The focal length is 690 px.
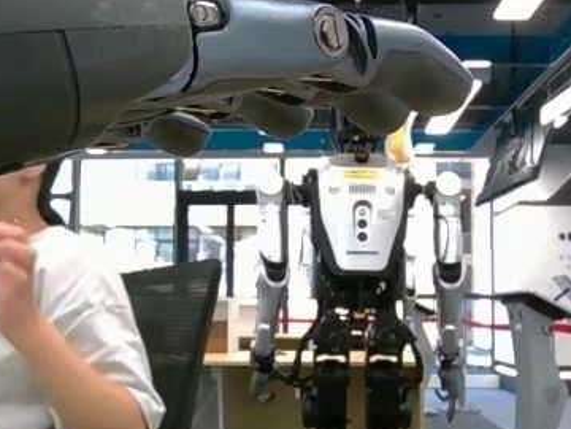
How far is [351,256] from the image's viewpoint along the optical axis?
69.93 inches

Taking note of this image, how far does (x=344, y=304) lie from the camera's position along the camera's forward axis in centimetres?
187.6

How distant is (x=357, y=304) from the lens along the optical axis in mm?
1870

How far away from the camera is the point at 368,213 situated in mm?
1789
